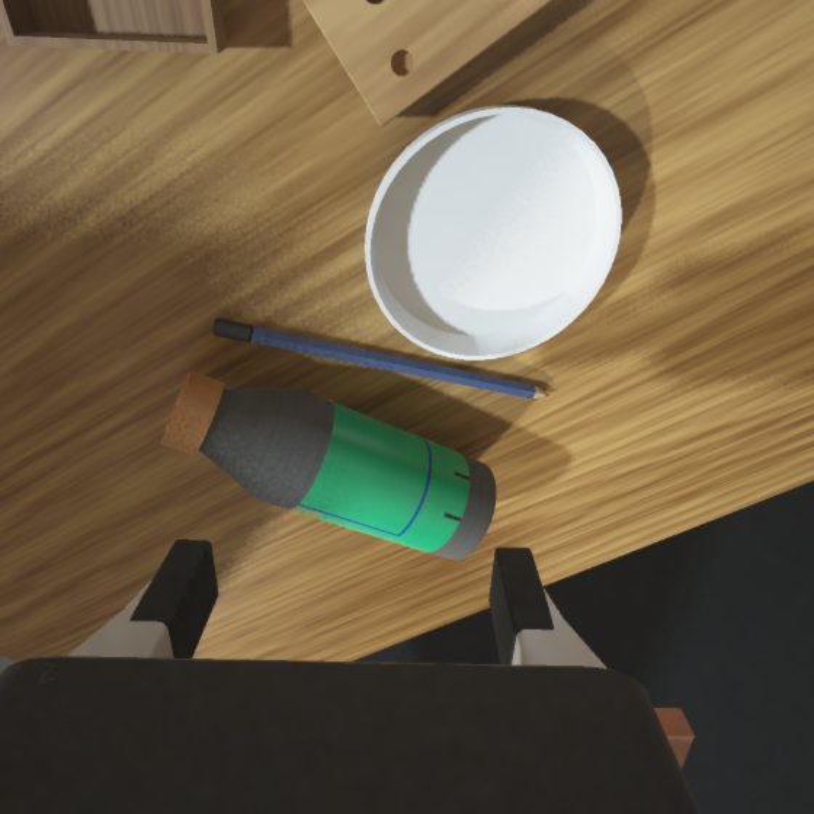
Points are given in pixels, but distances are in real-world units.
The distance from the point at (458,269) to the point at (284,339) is 73 mm.
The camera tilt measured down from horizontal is 52°.
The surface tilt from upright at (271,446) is 50°.
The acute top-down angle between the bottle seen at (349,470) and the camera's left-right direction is 32°.
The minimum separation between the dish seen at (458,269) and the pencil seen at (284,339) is 14 mm.
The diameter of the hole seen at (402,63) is 6 mm.
